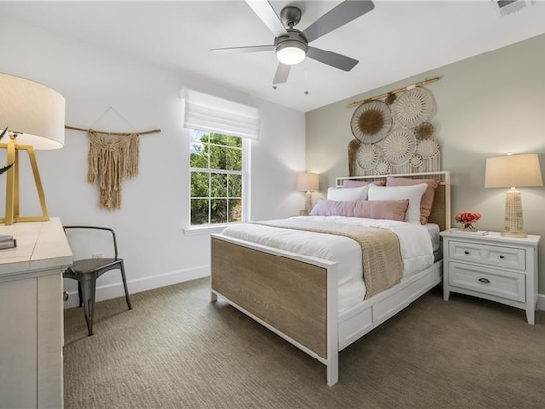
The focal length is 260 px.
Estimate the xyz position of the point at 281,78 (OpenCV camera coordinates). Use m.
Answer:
(0.09, -1.24, 2.55)

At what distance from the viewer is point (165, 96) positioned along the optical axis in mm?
3077

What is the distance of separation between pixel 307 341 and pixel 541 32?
3424 millimetres

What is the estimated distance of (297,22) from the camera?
2.15 metres

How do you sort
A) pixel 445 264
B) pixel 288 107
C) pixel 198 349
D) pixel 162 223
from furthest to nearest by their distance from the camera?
1. pixel 288 107
2. pixel 162 223
3. pixel 445 264
4. pixel 198 349

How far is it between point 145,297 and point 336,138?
3.43 metres

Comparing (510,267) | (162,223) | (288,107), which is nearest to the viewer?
(510,267)

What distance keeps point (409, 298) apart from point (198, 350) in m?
1.74

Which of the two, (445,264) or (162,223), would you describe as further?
(162,223)

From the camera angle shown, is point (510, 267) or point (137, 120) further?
point (137, 120)

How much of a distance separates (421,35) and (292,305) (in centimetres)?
268

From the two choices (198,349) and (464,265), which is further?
(464,265)

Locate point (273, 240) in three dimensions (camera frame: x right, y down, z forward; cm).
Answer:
(1, 27, 195)

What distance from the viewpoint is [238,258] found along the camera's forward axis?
7.17ft

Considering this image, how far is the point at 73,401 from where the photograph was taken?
4.53 ft

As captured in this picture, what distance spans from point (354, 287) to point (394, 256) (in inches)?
20.9

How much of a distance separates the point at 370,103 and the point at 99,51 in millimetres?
3310

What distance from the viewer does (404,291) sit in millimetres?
2070

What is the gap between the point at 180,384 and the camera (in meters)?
1.50

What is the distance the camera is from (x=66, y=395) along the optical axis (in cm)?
141

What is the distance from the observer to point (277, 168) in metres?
4.23

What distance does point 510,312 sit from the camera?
7.51 ft

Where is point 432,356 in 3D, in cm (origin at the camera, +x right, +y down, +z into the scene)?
(108, 102, 170)
